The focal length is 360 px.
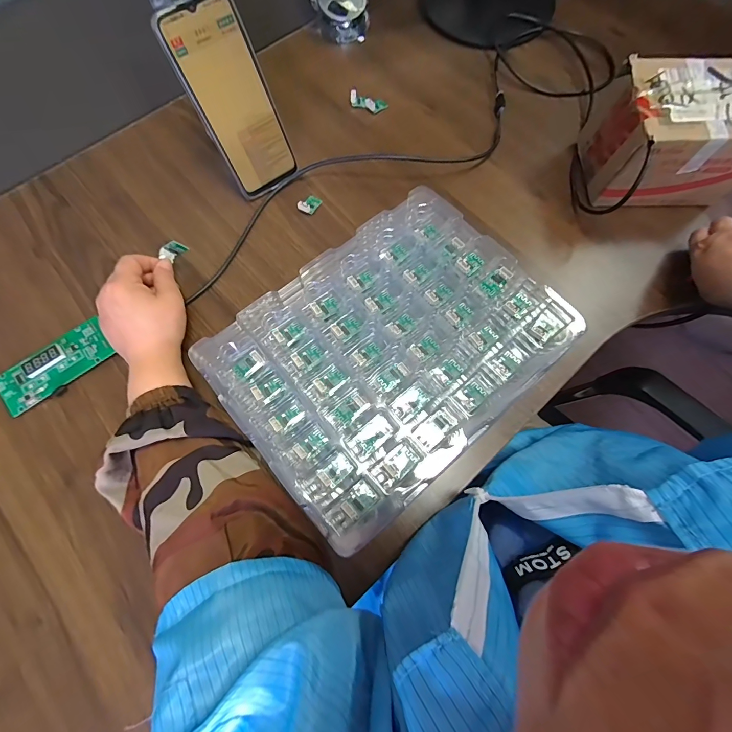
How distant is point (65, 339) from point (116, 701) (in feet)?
1.021

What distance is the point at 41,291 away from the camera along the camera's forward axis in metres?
0.383

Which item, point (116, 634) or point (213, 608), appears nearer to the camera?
point (213, 608)

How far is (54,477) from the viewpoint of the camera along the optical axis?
1.055ft

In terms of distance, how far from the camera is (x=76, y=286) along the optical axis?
1.266 ft

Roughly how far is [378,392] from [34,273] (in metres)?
0.397

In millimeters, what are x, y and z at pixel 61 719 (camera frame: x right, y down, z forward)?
(-222, 258, 261)

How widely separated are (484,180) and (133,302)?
407 millimetres

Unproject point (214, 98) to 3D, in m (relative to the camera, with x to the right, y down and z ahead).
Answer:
(-0.149, -0.262, 0.351)

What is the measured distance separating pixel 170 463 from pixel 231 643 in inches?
5.04

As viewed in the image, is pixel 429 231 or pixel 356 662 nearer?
pixel 356 662

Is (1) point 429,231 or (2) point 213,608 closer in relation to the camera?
(2) point 213,608

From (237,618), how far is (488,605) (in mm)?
146

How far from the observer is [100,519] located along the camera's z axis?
0.311 m

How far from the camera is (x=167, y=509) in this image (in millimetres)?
255

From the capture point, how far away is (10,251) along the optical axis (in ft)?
1.299

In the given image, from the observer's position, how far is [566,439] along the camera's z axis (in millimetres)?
309

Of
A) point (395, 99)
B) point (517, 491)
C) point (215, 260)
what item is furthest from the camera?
point (395, 99)

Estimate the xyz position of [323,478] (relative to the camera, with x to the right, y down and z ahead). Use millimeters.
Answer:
(-34, 89, 282)

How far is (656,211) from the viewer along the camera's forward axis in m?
0.420

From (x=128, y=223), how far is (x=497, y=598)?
0.500 m

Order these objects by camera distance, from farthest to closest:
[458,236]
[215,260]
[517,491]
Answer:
[215,260] > [458,236] > [517,491]

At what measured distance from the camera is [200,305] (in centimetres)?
38.0
